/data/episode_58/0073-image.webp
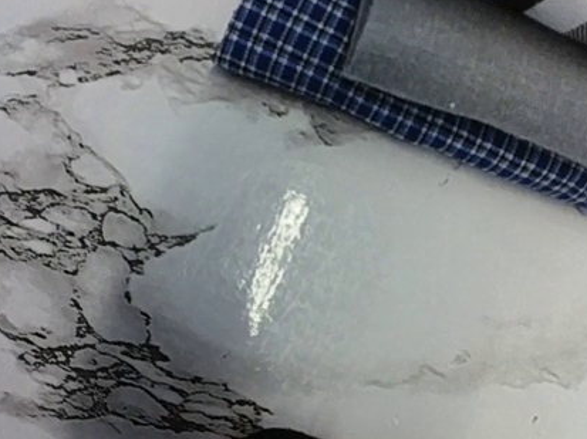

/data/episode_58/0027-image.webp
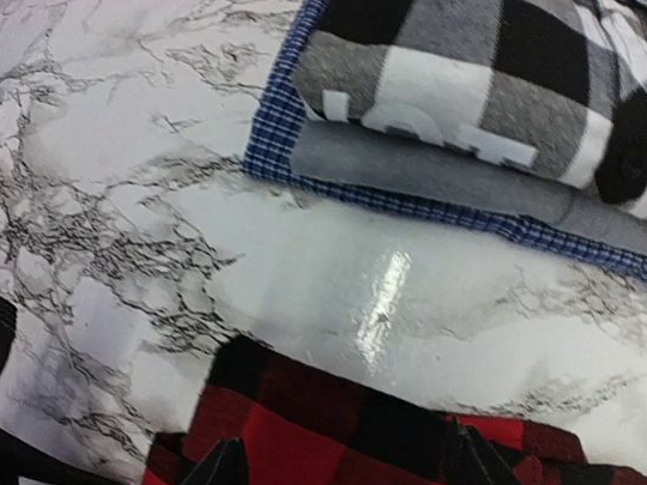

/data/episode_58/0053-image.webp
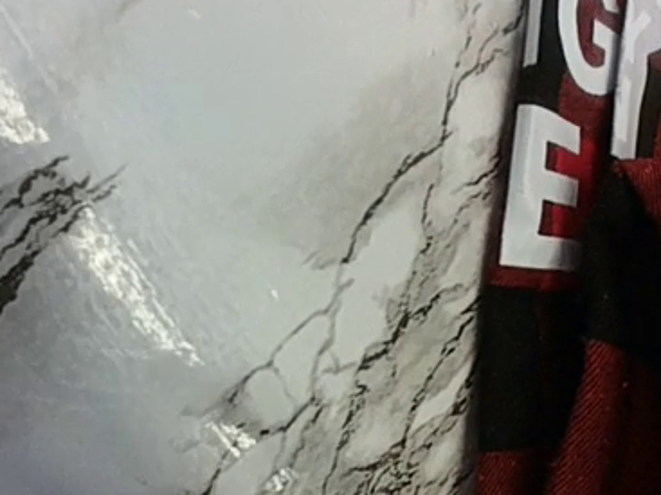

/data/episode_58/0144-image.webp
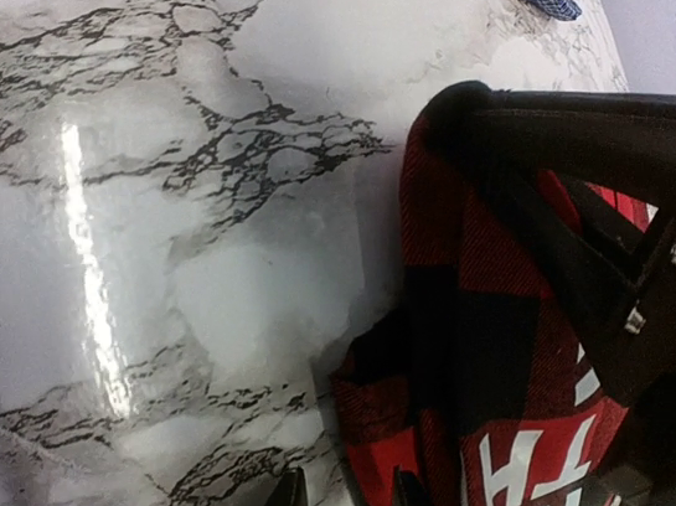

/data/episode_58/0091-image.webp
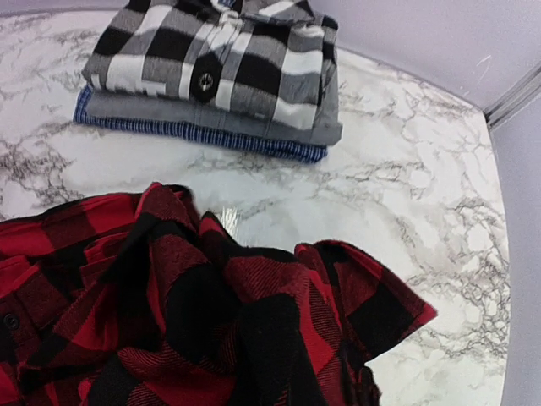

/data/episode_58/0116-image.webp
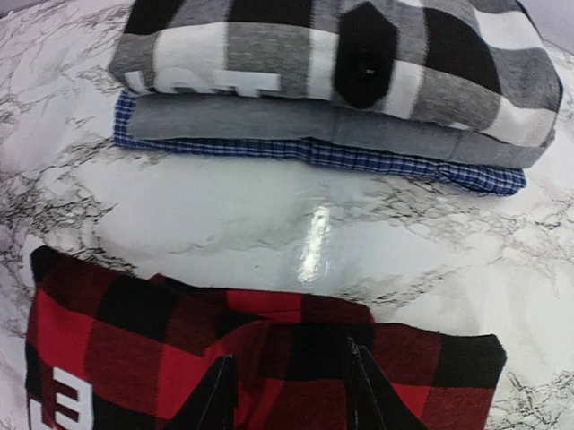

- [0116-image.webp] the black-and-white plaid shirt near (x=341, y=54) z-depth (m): 0.111
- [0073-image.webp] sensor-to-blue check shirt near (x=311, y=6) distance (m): 0.118
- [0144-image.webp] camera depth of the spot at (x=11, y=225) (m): 0.061
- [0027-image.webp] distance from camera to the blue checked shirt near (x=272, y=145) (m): 0.205
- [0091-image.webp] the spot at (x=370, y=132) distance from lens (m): 0.348
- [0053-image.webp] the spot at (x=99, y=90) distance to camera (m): 0.093
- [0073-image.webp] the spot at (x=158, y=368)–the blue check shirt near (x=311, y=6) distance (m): 0.099
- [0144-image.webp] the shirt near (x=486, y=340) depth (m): 0.099
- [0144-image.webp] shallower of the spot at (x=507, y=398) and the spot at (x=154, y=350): spot at (x=154, y=350)
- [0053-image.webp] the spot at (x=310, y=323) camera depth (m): 0.114
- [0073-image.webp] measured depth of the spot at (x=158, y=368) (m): 0.114
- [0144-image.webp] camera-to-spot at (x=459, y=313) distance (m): 0.101
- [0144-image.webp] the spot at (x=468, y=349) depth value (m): 0.100
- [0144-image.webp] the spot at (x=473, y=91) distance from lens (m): 0.097
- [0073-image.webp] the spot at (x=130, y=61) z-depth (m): 0.130
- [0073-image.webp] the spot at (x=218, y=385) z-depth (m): 0.116
